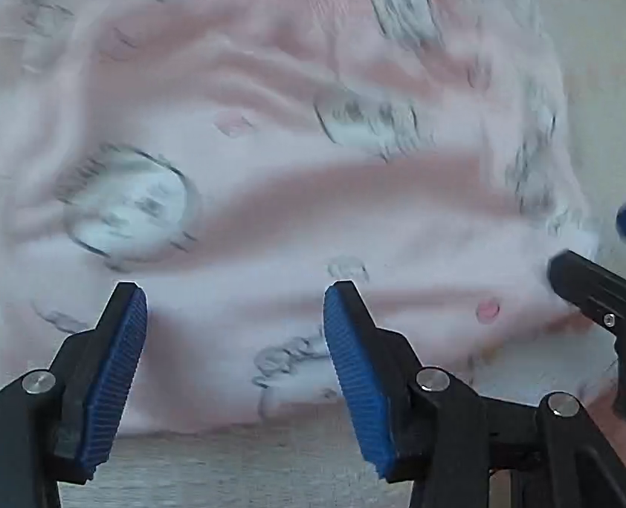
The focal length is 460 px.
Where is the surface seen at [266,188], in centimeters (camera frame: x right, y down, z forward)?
(-1.6, -2.3, 15.7)

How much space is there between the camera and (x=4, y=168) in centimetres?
13.7

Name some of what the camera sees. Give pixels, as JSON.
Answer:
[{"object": "shorts", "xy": [301, 159]}]

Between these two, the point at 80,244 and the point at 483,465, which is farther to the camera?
the point at 80,244

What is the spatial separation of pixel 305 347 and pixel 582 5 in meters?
0.326

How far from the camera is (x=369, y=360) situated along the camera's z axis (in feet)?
0.306

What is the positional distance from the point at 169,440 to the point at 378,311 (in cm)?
8.6

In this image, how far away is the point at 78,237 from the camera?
0.140m

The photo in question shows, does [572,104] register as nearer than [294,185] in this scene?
No

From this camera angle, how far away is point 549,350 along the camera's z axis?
0.200m

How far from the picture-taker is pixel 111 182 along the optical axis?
0.474ft

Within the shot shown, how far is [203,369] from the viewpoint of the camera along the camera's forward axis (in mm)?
145

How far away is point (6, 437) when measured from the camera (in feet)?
0.189

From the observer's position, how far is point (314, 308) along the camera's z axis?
6.22 inches

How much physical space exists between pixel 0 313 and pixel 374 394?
12.6cm

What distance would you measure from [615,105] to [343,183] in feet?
0.758

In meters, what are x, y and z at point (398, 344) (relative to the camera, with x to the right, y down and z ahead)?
(0.019, 0.020, 0.098)

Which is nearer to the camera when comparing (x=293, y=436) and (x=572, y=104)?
(x=293, y=436)
